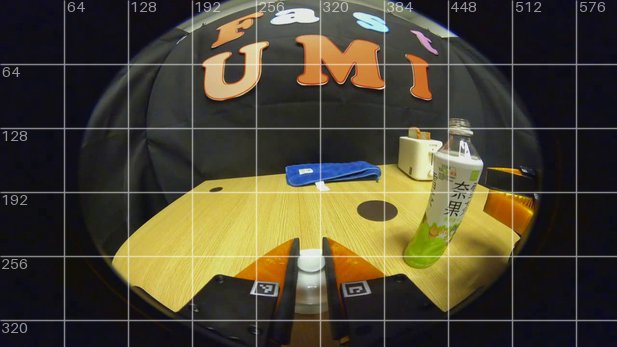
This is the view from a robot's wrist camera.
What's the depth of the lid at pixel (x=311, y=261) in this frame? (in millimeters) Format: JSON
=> {"answer_mm": 105}
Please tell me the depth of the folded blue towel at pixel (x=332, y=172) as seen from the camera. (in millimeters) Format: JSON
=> {"answer_mm": 568}
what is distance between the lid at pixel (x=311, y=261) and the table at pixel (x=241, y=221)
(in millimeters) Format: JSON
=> {"answer_mm": 269}
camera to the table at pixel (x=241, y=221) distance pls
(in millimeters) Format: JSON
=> {"answer_mm": 319}
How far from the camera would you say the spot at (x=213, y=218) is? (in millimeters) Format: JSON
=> {"answer_mm": 326}
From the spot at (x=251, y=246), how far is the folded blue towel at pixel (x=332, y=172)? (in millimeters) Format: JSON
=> {"answer_mm": 415}
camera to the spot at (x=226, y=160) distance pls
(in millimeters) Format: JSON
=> {"answer_mm": 601}
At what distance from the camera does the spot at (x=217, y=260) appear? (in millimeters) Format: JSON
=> {"answer_mm": 186}
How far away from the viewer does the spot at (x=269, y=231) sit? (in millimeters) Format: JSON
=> {"answer_mm": 284}
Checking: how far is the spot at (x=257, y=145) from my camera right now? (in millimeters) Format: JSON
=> {"answer_mm": 598}
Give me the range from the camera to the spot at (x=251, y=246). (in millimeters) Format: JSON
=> {"answer_mm": 236}
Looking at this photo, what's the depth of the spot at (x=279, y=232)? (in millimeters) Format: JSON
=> {"answer_mm": 282}
